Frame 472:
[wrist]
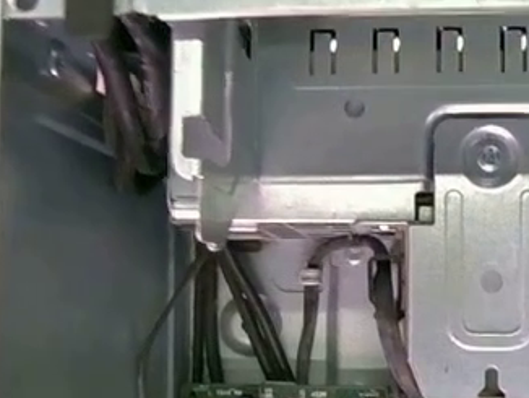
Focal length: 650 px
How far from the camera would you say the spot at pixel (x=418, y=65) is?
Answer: I'd estimate 19.3 cm.
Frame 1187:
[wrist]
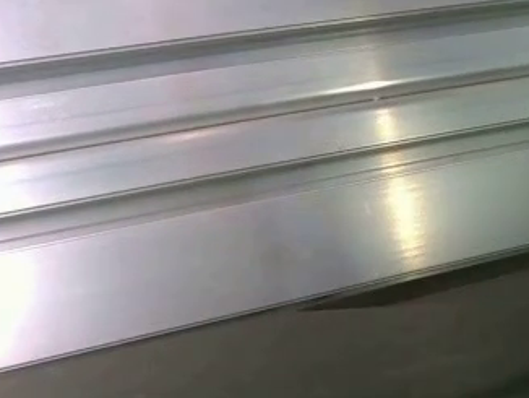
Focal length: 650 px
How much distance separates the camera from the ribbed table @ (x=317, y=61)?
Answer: I'd say 19.9 cm.
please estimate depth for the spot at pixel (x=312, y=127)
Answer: Estimated at 19.7 cm.
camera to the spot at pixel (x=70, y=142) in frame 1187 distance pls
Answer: It's roughly 18.7 cm from the lens.
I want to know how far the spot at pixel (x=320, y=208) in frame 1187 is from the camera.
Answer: Roughly 20.7 cm from the viewpoint.
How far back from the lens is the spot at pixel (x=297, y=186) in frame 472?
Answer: Estimated at 19.7 cm.
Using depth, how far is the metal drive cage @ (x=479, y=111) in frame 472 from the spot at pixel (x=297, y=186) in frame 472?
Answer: Approximately 5.9 cm.
